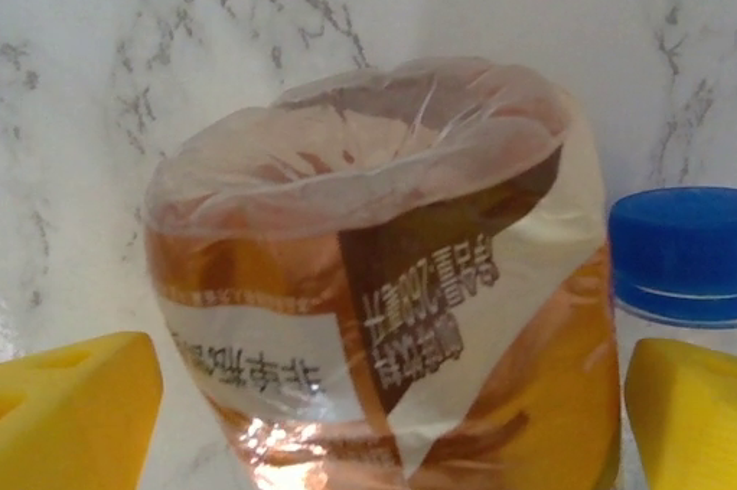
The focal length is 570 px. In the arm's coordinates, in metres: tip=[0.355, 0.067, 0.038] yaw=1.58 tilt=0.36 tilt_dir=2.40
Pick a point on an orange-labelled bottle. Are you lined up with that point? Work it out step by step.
Orange-labelled bottle: pixel (388, 319)
Spot straight below the gripper: (391, 362)
Offset right in the picture ~ -0.010 m
Offset up in the picture ~ 0.026 m
Picture right, in the arm's axes = (cos(yaw), sin(yaw)) = (cos(1.58), sin(1.58)) = (-0.009, 1.000)
Picture up, in the arm's axes = (-sin(yaw), cos(yaw)) = (-1.000, -0.009)
Move = offset right * picture right + offset up * picture up = -0.010 * (-0.009, 1.000) + 0.026 * (-1.000, -0.009) = (-0.026, -0.010) m
New position = tip + move = (0.355, 0.067) + (-0.026, -0.010) = (0.329, 0.057) m
Length of the move = sqrt((-0.026)**2 + (-0.010)**2) = 0.028 m
Lined up (within 0.02 m)? 0.028 >= 0.02, so no
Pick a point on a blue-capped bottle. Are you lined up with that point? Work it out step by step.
Blue-capped bottle: pixel (700, 254)
Spot straight below the gripper: (391, 362)
Offset right in the picture ~ 0.051 m
Offset up in the picture ~ 0.018 m
Picture right, in the arm's axes = (cos(yaw), sin(yaw)) = (cos(1.58), sin(1.58)) = (-0.009, 1.000)
Picture up, in the arm's axes = (-sin(yaw), cos(yaw)) = (-1.000, -0.009)
Move = offset right * picture right + offset up * picture up = 0.051 * (-0.009, 1.000) + 0.018 * (-1.000, -0.009) = (-0.018, 0.051) m
New position = tip + move = (0.355, 0.067) + (-0.018, 0.051) = (0.337, 0.118) m
Length of the move = sqrt((-0.018)**2 + 0.051**2) = 0.054 m
Lined up (within 0.02 m)? 0.054 >= 0.02, so no
